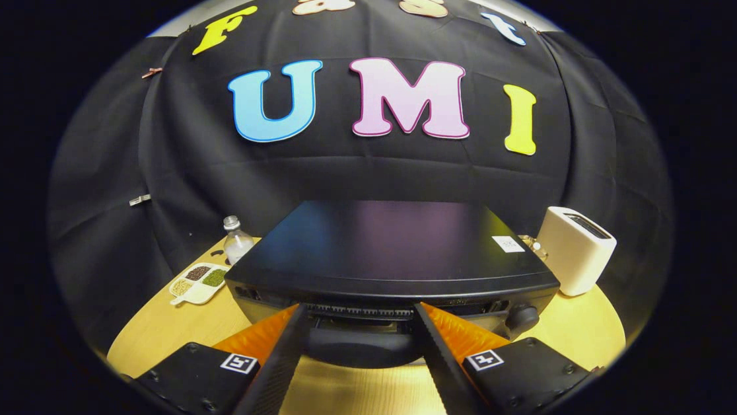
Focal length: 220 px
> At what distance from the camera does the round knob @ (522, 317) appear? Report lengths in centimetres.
13.7 centimetres
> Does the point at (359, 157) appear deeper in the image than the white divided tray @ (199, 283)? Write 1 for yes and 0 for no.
1
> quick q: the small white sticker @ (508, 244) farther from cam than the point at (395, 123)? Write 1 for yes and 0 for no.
0
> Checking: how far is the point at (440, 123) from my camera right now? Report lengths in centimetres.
59.6 centimetres
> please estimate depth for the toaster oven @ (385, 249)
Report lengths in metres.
0.207 metres
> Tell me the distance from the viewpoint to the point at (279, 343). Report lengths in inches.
3.2 inches
